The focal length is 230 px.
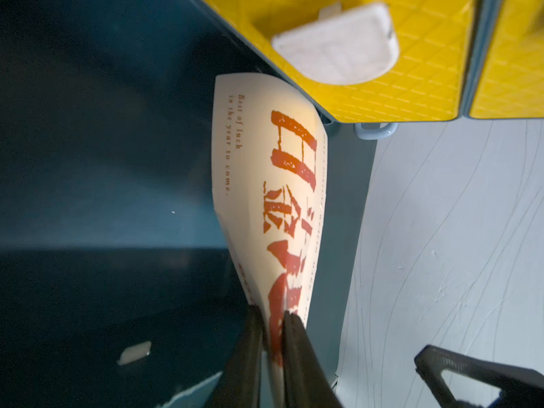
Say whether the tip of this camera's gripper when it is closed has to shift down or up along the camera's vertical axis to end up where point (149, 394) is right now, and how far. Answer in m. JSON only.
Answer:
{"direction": "down", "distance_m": 0.027}

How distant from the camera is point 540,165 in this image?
1.432ft

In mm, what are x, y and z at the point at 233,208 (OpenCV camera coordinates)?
(-15, 1, 90)

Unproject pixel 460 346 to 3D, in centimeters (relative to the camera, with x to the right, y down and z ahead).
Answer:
(38.3, 27.1, 46.5)

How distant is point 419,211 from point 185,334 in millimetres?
567

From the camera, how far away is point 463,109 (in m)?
0.111

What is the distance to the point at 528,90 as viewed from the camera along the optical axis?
89mm

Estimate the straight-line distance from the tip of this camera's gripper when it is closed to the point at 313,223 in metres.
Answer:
0.045

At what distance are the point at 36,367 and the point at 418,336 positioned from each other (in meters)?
0.622

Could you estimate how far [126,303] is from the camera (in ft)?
0.460

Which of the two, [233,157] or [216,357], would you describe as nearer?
[233,157]

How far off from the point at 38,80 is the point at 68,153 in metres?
0.029

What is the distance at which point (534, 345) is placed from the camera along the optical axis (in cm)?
40.8

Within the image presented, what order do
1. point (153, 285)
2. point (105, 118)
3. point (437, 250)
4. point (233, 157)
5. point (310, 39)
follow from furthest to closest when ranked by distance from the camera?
point (437, 250) > point (153, 285) > point (105, 118) > point (233, 157) > point (310, 39)

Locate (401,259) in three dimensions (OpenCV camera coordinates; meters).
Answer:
(0.308, 0.125, 0.545)

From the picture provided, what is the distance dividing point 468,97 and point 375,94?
3.9cm

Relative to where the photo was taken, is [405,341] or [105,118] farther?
[405,341]

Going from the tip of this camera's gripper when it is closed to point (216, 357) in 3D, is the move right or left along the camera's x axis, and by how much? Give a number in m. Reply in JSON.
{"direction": "left", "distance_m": 0.032}

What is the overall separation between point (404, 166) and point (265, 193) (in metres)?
0.590

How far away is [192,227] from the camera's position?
6.59 inches

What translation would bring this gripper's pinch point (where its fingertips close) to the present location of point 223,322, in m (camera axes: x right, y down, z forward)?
(-0.035, 0.031, 0.069)

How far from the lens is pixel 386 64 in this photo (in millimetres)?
73

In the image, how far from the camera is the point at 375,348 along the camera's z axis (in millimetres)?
549

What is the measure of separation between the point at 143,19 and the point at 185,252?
0.436 ft

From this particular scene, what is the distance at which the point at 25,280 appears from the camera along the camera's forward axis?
0.104m

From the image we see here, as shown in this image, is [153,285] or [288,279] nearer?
[288,279]

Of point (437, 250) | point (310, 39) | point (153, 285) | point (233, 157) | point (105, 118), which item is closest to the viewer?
point (310, 39)
